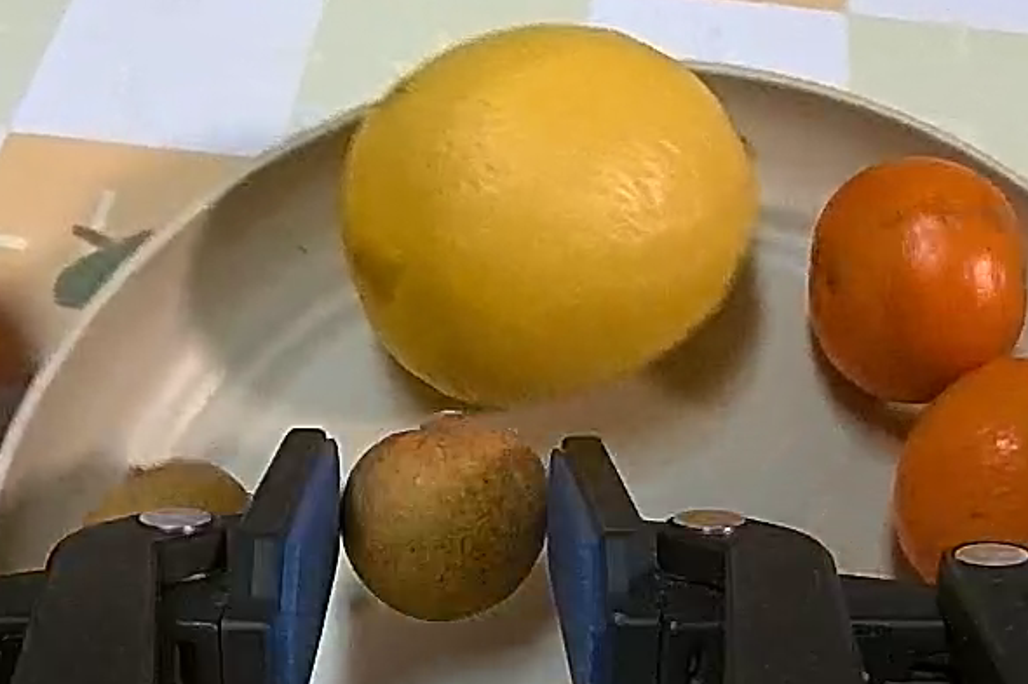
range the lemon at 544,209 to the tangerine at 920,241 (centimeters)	6
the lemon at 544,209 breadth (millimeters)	61
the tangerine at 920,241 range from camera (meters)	0.19
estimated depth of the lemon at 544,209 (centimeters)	18
